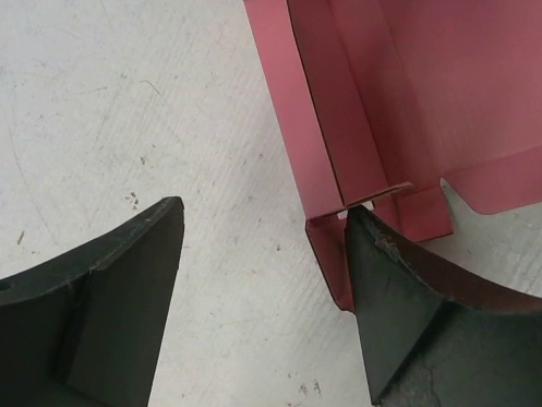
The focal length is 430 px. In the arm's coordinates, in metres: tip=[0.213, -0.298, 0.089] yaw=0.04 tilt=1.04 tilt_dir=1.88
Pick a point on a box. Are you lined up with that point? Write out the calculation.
Box: pixel (443, 59)
Where the gripper would land, going straight down: (328, 209)
Offset right in the image ≈ 0.056 m
Offset up in the image ≈ 0.069 m
Image right, in the arm's axes = (cos(yaw), sin(yaw)) = (cos(0.04), sin(0.04)) = (0.999, 0.040)
Image up, in the arm's axes = (-sin(yaw), cos(yaw)) = (-0.040, 0.999)
Move = offset right · image right + offset up · image up = 0.056 · (0.999, 0.040) + 0.069 · (-0.040, 0.999) = (0.053, 0.071) m
Target = tip + move = (0.213, -0.298) + (0.053, 0.071) = (0.266, -0.227) m
Distance to move = √(0.053² + 0.071²) = 0.089 m
Lined up (within 0.02 m)? 0.089 ≥ 0.02, so no
